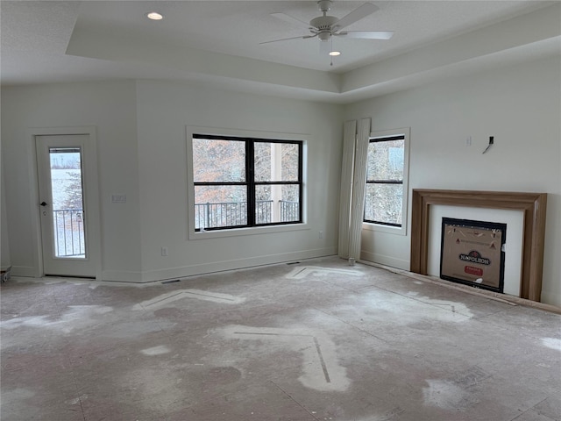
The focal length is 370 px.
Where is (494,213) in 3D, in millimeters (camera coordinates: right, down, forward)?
(2681, 38, 4652)

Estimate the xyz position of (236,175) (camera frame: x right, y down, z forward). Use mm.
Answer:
(-699, -547, 5871)

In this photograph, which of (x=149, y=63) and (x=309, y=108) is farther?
(x=309, y=108)

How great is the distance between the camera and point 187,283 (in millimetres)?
5039

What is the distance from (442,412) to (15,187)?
5.80m

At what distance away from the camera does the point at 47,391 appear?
2543 millimetres

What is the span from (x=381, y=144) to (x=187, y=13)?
3787mm

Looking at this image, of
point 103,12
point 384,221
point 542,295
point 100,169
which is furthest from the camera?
point 384,221

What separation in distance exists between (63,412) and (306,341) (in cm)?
187

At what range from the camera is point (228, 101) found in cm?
557

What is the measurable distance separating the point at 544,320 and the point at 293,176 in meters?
4.03

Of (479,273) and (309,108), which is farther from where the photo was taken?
(309,108)

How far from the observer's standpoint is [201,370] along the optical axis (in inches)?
111

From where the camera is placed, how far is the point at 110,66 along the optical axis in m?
4.29

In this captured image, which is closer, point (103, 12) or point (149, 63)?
point (103, 12)

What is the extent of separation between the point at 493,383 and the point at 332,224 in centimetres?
433

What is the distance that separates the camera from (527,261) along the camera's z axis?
4.30 meters

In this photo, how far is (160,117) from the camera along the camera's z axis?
16.7 ft

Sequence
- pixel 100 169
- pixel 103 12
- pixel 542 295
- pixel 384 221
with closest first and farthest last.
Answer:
pixel 103 12
pixel 542 295
pixel 100 169
pixel 384 221

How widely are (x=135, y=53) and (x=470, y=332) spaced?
179 inches

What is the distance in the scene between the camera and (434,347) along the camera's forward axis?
3191mm

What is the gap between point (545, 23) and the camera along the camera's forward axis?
3.52 m

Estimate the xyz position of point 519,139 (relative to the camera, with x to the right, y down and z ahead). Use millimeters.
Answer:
(2805, -829, 4367)
